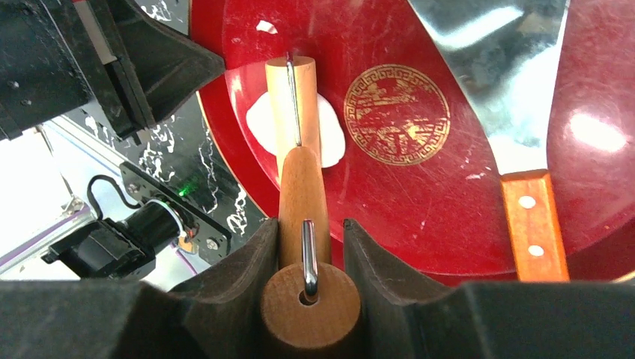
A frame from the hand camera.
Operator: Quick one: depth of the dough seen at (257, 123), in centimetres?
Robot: About 24.7 cm.
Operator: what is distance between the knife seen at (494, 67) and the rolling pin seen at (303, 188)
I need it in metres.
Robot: About 0.114 m.
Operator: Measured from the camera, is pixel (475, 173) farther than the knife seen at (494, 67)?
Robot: Yes.
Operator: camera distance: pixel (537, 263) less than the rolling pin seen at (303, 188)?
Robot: No.
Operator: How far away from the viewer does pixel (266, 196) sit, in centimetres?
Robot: About 28.3 cm.
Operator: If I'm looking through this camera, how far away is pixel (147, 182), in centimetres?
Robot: About 44.7 cm.
